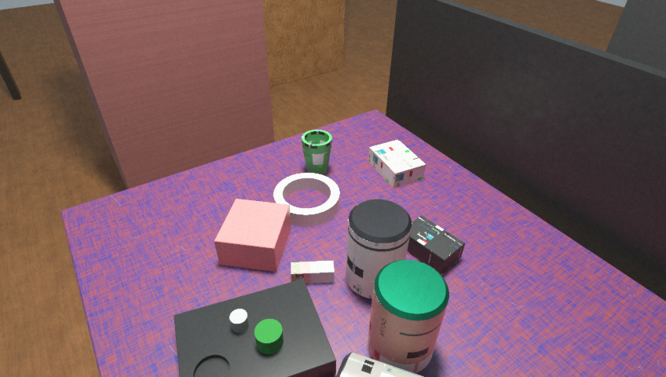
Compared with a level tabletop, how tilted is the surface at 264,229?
0 deg.
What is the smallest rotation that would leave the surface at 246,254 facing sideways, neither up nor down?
0 deg.
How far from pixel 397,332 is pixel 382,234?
10.9 cm.
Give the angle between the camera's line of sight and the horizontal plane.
39 deg.
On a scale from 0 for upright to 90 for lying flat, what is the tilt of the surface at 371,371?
72 deg.
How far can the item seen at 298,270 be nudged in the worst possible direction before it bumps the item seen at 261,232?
2.0 cm.
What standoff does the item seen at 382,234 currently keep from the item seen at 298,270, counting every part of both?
1.6 cm.
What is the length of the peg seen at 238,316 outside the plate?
1.8 cm.
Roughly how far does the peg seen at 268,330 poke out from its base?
2.1 cm.
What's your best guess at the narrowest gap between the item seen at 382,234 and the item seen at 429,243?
3.2 cm.
